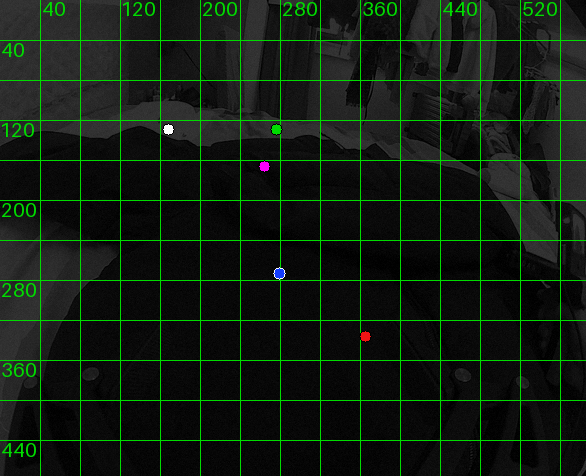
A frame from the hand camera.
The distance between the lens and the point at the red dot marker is 15.6 cm.
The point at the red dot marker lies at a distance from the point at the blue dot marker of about 8.1 cm.
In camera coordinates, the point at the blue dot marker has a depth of 19.5 cm.
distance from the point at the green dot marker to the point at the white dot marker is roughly 27.6 cm
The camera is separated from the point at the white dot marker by 50.8 cm.
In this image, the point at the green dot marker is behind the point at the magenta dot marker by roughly 34.6 cm.
